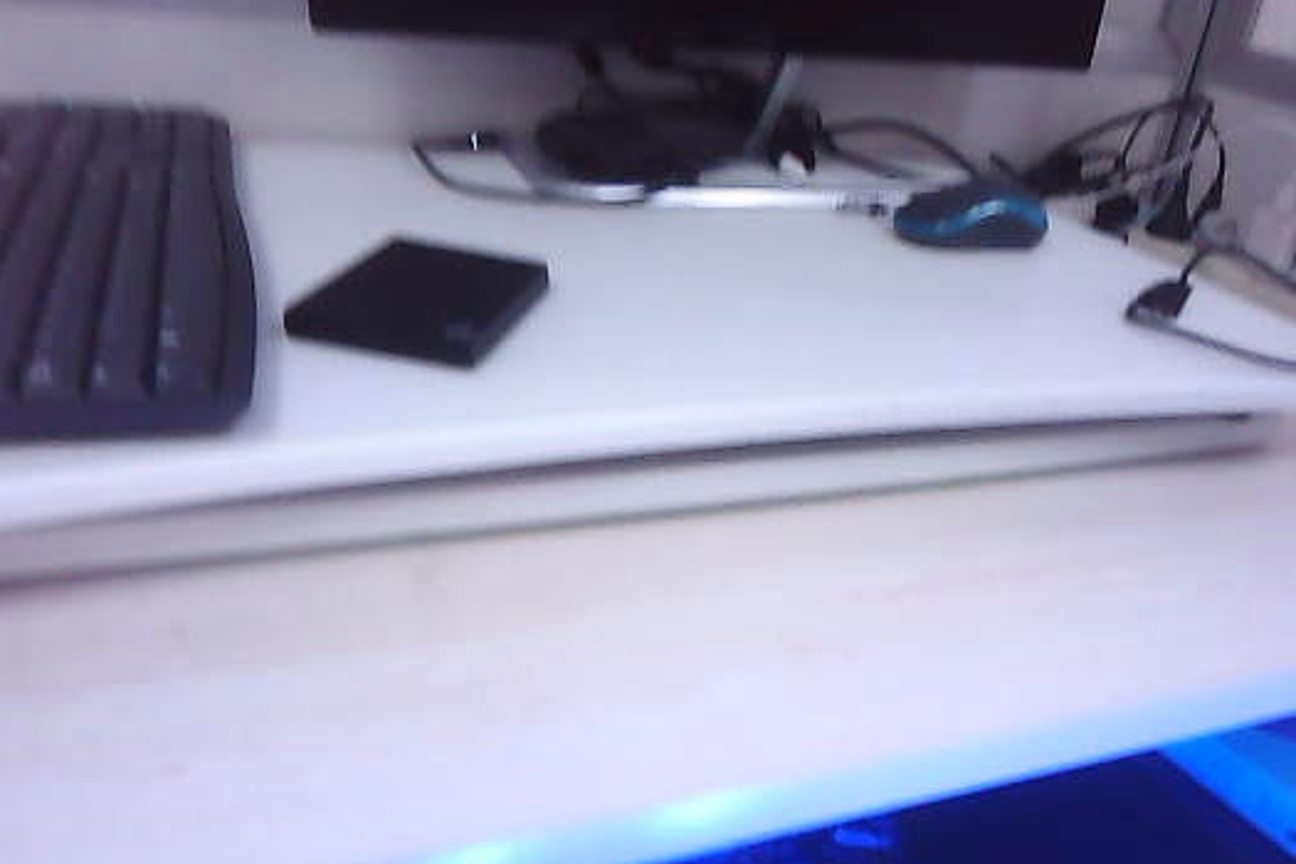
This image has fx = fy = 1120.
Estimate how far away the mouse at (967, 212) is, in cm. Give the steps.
True span ≈ 9.2 cm
Opposite edges: (894, 212), (1045, 212)
Span in pixels = 1045 − 894 = 151 px
Distance = focal length × true span ÷ span in pixels = 1120 × 9.2 ÷ 151 = 68.2 cm
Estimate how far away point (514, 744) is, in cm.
35.8
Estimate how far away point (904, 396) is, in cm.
49.3
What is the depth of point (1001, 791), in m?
1.067
